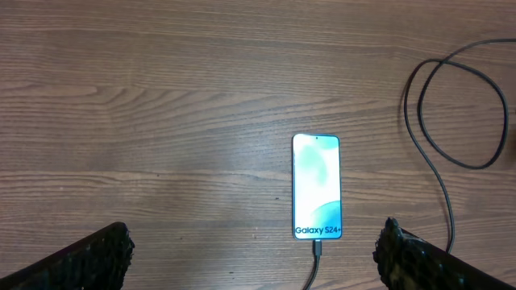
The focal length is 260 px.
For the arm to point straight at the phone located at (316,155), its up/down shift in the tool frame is 12.2 centimeters down.
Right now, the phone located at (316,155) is 32.6 centimeters from the gripper tips.
